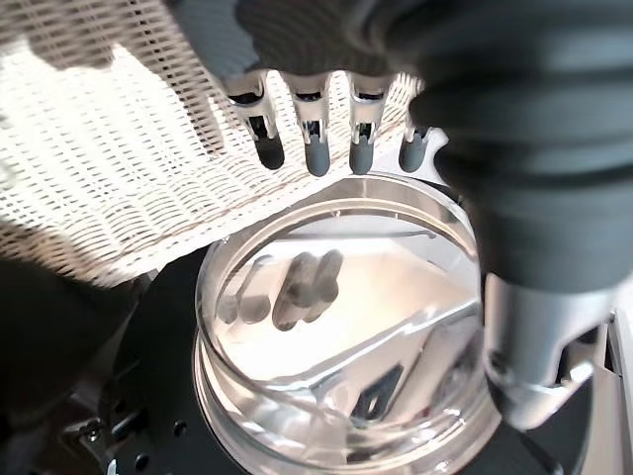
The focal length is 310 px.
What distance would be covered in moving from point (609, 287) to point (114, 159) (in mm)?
297

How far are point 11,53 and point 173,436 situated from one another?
0.302 meters

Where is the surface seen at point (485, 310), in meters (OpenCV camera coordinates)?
(0.044, 0.015, 0.084)

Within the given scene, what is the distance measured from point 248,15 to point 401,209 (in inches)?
14.74

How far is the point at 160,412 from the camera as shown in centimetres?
28.3

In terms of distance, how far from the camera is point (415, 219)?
416mm

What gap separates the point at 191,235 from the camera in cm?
25.8

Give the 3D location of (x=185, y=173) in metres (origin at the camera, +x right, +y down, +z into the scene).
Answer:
(-0.120, -0.071, 0.270)

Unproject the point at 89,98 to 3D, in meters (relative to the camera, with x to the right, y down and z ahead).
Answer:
(-0.163, -0.110, 0.216)

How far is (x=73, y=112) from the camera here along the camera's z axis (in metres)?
0.215

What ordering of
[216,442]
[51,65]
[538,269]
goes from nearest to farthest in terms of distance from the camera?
[538,269] → [51,65] → [216,442]

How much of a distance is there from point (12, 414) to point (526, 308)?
0.330 m

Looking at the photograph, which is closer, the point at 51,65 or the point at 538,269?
the point at 538,269

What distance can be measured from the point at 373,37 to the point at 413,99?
0.048 feet

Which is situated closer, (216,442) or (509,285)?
(509,285)

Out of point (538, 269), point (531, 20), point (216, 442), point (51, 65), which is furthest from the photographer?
point (216, 442)

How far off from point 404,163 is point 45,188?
256 millimetres

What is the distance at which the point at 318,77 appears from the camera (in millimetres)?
95

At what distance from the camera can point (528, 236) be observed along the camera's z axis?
63mm

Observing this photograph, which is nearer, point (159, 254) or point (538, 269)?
point (538, 269)

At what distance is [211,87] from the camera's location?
0.816 ft

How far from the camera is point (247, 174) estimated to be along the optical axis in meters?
0.282

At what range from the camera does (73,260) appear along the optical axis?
0.797 feet
